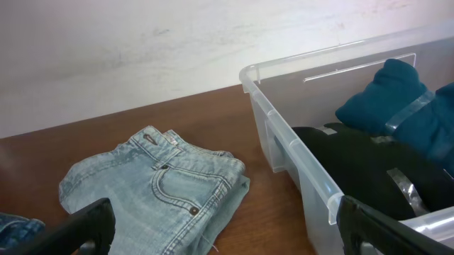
The distance from the fingertips to the blue jeans at (174, 184) is 8.7 in.
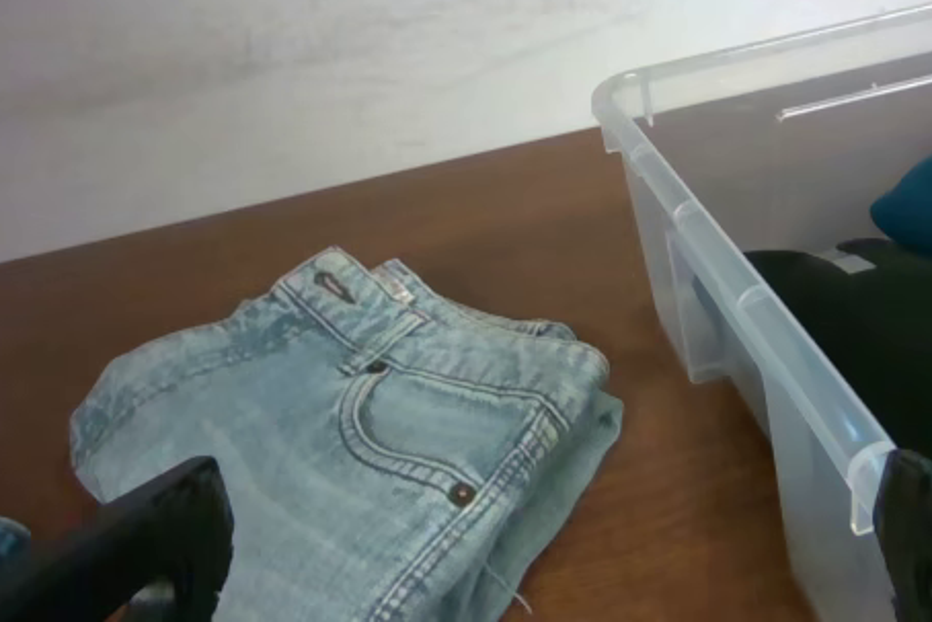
The distance from the fingertips to the blue jeans at (403, 417) is 8.7 in.
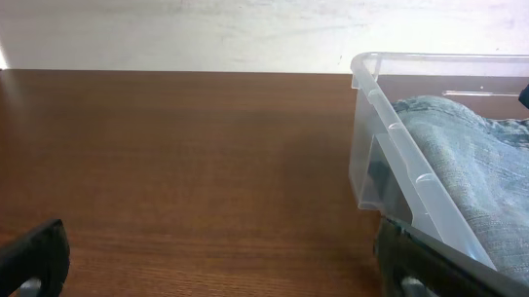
The distance from the fingertips to the container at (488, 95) is 14.4 in.
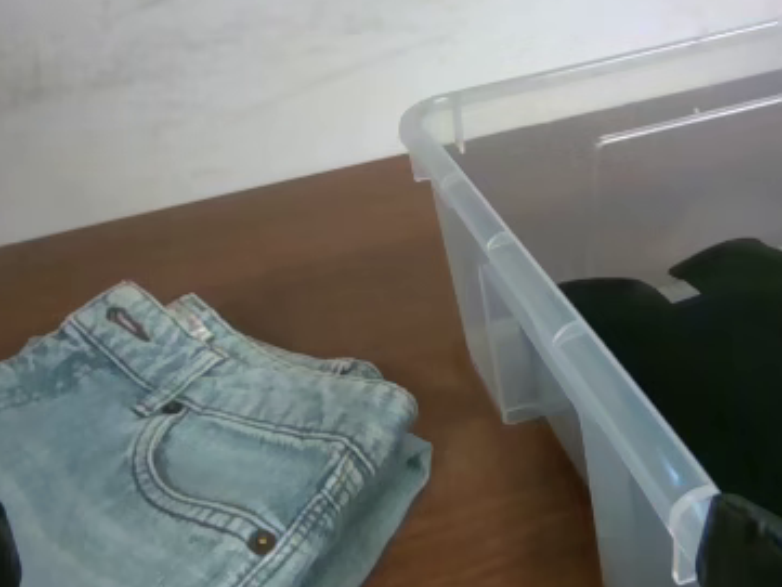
The distance from the fingertips to the blue jeans at (200, 462) is 8.7 in.
